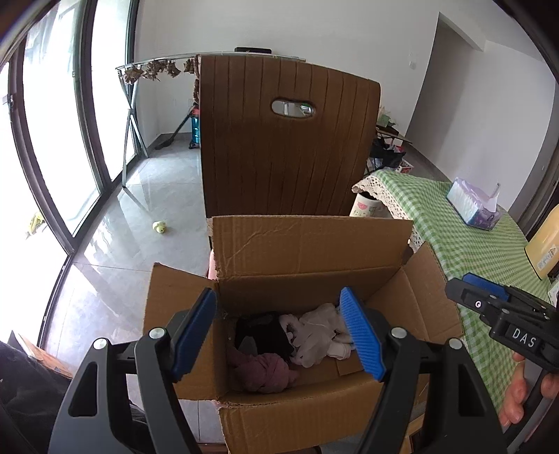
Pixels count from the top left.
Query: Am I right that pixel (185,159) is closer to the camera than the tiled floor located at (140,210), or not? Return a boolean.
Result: False
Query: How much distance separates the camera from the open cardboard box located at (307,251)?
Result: That's 11.0 inches.
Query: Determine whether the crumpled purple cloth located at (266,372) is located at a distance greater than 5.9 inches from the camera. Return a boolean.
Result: True
